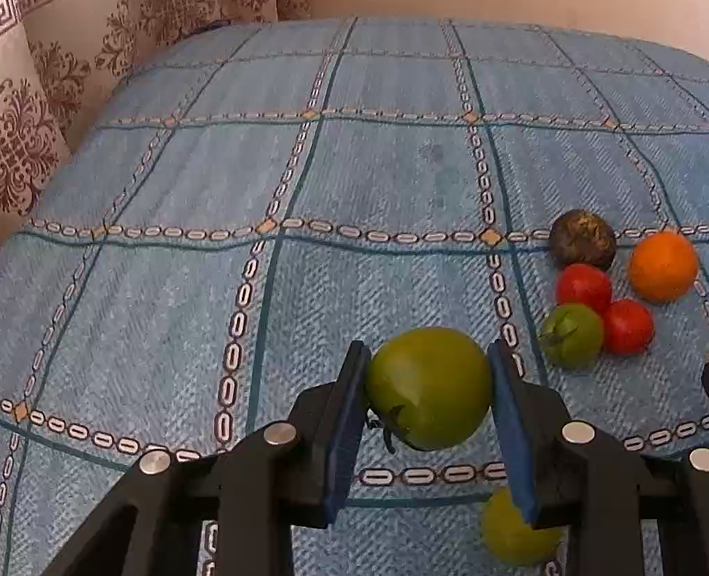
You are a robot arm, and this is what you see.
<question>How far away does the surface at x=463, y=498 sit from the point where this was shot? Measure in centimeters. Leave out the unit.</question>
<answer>14.8</answer>
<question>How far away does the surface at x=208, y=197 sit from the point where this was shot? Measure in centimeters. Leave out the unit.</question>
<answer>26.0</answer>
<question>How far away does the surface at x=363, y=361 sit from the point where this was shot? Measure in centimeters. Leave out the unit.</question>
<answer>11.2</answer>
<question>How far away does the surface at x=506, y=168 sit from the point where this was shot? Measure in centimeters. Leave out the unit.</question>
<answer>26.4</answer>
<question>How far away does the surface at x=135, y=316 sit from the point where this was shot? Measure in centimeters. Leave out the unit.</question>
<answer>20.6</answer>
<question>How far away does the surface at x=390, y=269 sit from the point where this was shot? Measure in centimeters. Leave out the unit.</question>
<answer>21.8</answer>
